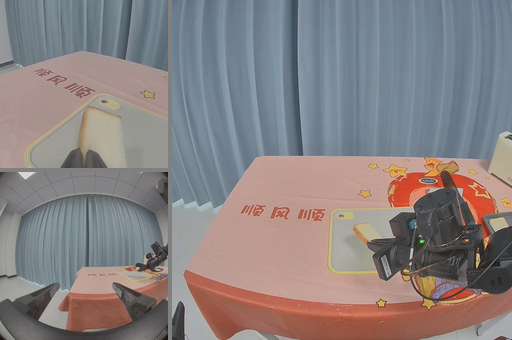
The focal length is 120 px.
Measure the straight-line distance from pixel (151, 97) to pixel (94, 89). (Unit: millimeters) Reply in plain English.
distance from pixel (151, 97) to pixel (94, 89) is roughly 137 mm
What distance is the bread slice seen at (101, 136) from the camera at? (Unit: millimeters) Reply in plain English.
The bread slice seen at (101, 136) lies at roughly 101 mm from the camera.
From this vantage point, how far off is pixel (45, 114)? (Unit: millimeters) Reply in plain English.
In camera coordinates, pixel (45, 114) has a depth of 206 mm.
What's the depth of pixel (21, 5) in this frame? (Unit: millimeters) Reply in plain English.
The photo places pixel (21, 5) at a depth of 1807 mm.
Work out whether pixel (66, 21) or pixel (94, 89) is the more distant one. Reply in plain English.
Between pixel (66, 21) and pixel (94, 89), the object deeper in the scene is pixel (66, 21).
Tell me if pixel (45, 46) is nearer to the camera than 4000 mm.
yes
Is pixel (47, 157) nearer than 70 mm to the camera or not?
no
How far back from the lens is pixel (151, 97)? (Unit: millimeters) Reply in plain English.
The distance from the camera to pixel (151, 97) is 251 mm.
